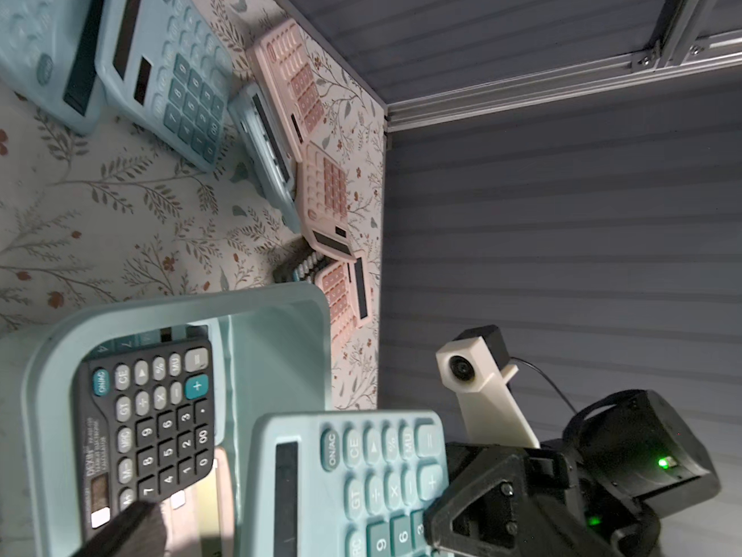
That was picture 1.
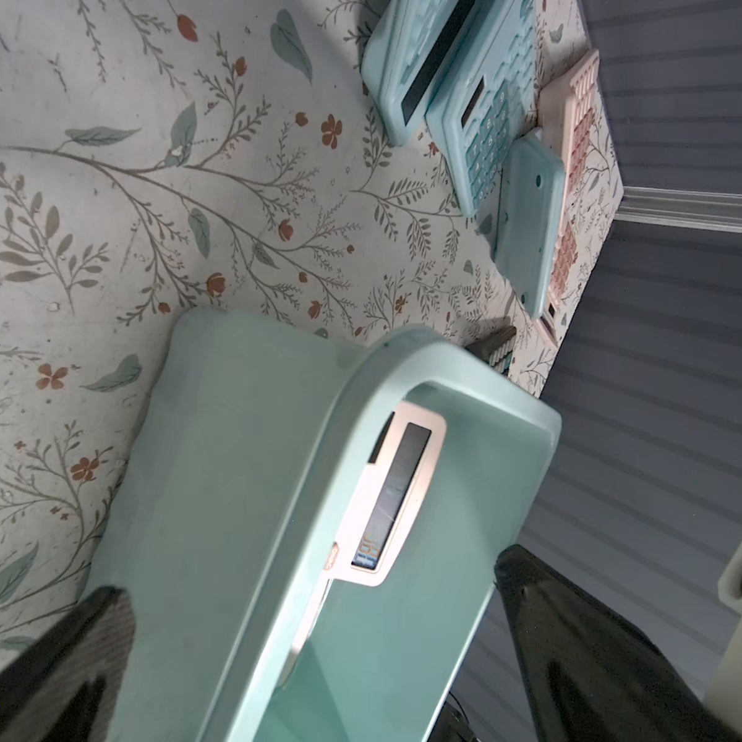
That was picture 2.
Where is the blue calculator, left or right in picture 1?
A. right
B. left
B. left
